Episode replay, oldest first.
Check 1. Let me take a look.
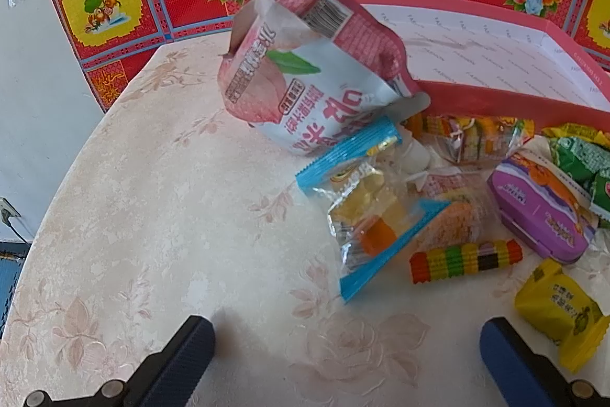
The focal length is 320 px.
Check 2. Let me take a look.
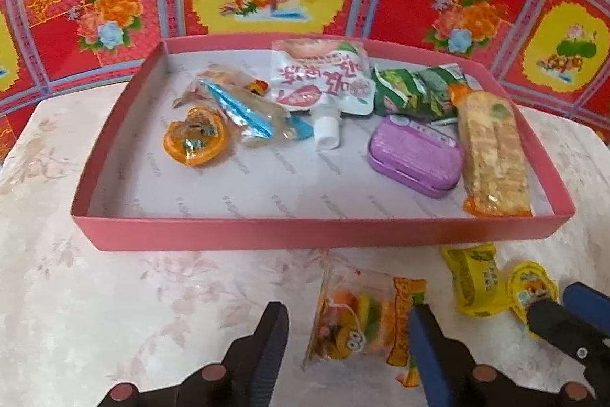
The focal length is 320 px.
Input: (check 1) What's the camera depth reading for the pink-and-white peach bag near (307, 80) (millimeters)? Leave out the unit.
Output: 101
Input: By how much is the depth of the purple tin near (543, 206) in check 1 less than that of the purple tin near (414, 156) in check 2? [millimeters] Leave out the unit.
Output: 56
